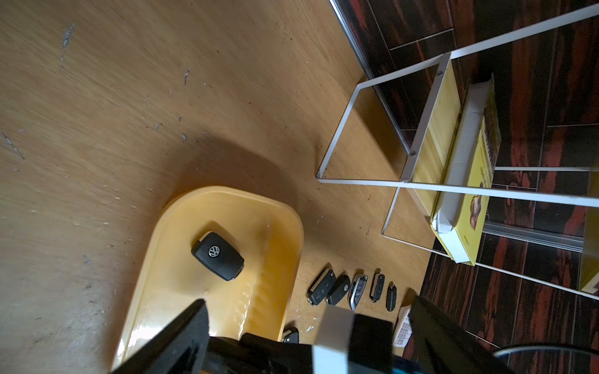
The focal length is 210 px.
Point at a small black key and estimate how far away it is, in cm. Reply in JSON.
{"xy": [217, 255], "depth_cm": 25.4}
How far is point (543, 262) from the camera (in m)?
0.672
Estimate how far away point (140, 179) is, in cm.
21.4
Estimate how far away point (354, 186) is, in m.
0.463
